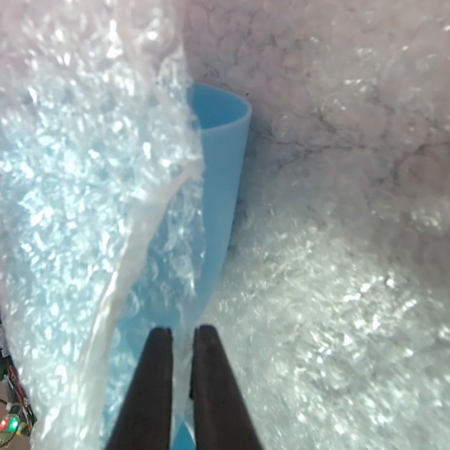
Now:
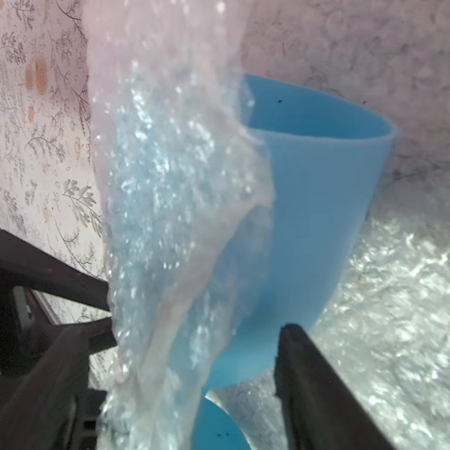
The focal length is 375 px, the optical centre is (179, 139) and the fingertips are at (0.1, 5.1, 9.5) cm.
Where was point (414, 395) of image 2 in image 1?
[310, 373]
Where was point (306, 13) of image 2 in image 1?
[193, 11]
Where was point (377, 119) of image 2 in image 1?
[240, 103]
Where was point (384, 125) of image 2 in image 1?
[243, 108]
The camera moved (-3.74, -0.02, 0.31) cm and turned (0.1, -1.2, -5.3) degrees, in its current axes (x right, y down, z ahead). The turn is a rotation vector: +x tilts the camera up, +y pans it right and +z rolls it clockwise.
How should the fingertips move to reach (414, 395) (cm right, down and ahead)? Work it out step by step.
In image 1: (310, 373)
Lens distortion: small
Corrected for the turn = (310, 373) rotated by (-0.1, 1.2, 5.3) degrees = (297, 387)
Shift in x = 297 − 414 = -117 px
Pixels from centre = 297 − 179 = 118 px
Depth = (focal length × move right − pixels from centre × move ahead) / shift = (375 × (-3.74) − 118 × 0.31) / (-117) = (-1402.5 − 36.58) / (-117) = -1439.08 / (-117) = 12.3 cm
Right of the camera ≈ 7.7 cm
Down from the camera ≈ 7.9 cm
From the fingertips = (right, down, depth) − fingertips = (7.7, 7.9, 12.3) − (0.1, 5.1, 9.5) = (7.6, 2.8, 2.8) cm
Between the fingers? no
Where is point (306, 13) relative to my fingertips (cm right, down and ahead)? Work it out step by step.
In image 1: (193, 11)
Lens distortion: small
Corrected for the turn = (193, 11) rotated by (-0.1, 1.2, 5.3) degrees = (213, 14)
Shift in x = 213 − 306 = -93 px
Pixels from centre = 213 − 179 = 34 px
Depth = (focal length × move right − pixels from centre × move ahead) / shift = (375 × (-3.74) − 34 × 0.31) / (-93) = (-1402.5 − 10.54) / (-93) = -1413.04 / (-93) = 15.2 cm
Right of the camera ≈ 5.2 cm
Down from the camera ≈ -4.8 cm
From the fingertips = (right, down, depth) − fingertips = (5.2, -4.8, 15.2) − (0.1, 5.1, 9.5) = (5.1, -9.9, 5.7) cm
Between the fingers? no
